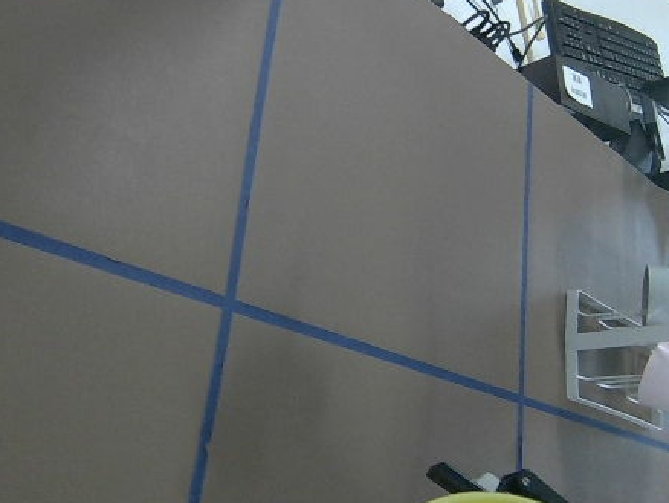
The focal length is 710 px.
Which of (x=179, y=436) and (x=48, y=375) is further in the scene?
(x=179, y=436)

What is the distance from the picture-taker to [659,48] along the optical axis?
61.54 inches

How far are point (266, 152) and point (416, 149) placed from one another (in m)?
0.200

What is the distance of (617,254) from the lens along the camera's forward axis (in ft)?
3.293

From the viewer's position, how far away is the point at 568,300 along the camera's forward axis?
34.61 inches

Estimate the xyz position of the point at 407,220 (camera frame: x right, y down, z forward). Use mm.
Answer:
(69, -29, 687)

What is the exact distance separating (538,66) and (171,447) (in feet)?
2.758

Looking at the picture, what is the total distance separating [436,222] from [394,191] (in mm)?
65

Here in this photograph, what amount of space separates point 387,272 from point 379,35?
0.239m

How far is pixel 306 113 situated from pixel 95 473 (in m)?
0.339

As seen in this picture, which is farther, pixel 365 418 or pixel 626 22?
pixel 626 22

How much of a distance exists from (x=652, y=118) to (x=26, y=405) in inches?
48.15

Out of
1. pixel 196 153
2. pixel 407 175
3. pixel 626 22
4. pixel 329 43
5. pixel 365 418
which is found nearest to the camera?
pixel 196 153

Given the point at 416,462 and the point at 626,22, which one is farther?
the point at 626,22

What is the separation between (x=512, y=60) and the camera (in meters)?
1.097

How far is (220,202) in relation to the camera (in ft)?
1.744

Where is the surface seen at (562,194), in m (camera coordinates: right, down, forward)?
(0.288, -0.071, 0.919)

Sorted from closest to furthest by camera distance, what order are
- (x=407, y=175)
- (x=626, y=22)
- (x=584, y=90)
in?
(x=407, y=175) < (x=584, y=90) < (x=626, y=22)

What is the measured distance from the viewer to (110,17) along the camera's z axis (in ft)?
1.611

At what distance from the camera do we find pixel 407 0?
0.751 metres

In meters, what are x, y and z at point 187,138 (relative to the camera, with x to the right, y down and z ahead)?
(-0.109, -0.084, 0.520)

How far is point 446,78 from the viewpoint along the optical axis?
0.778 m

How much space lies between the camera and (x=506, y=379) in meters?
0.759
